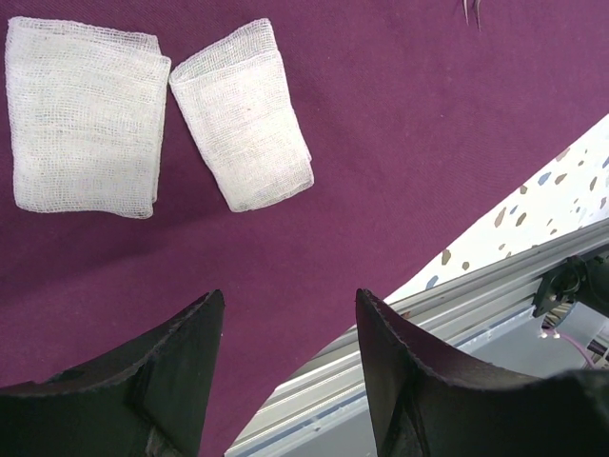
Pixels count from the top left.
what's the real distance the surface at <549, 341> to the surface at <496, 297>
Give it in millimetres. around 273 millimetres
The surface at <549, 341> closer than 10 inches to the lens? no
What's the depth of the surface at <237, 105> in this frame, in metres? around 0.158 metres
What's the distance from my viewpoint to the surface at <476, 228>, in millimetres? around 317 millimetres
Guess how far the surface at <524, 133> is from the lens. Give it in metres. around 0.285 metres
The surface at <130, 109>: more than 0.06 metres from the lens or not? yes
